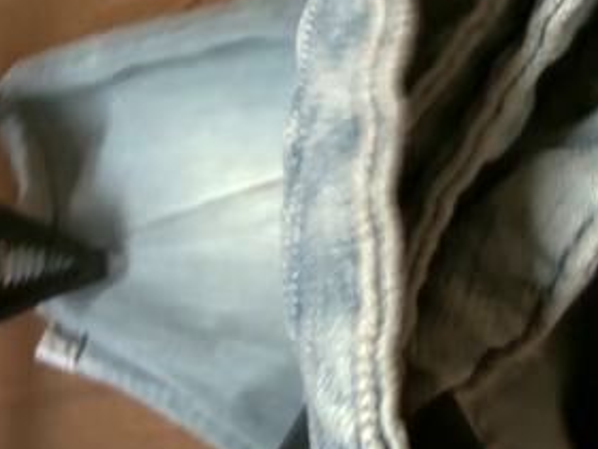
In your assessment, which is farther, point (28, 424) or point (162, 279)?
point (28, 424)

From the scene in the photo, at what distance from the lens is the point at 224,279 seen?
0.388 meters

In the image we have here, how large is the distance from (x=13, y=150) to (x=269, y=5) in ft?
0.815

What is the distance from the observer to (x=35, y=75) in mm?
466

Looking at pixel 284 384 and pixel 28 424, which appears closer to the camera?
pixel 284 384

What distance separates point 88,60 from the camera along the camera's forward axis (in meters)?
0.434

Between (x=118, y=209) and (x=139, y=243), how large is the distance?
27mm

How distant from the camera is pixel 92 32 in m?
0.435

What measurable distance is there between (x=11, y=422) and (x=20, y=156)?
20.4cm

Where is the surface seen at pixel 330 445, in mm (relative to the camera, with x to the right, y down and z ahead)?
(4, 23, 74)

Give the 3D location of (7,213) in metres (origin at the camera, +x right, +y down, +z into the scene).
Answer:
(-0.155, -0.007, 0.392)

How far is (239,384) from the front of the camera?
1.290 ft

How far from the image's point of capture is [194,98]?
38.5 centimetres

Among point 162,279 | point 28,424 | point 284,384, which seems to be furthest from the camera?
point 28,424

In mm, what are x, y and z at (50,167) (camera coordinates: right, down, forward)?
(-163, -39, 477)

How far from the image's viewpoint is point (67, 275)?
1.345 feet

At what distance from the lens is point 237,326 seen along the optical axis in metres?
0.388

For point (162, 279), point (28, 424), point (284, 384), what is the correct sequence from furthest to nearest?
point (28, 424) → point (162, 279) → point (284, 384)

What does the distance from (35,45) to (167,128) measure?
0.138m

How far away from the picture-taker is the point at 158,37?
0.394 metres

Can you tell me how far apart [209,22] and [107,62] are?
3.44 inches

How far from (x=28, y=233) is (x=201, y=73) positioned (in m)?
0.129
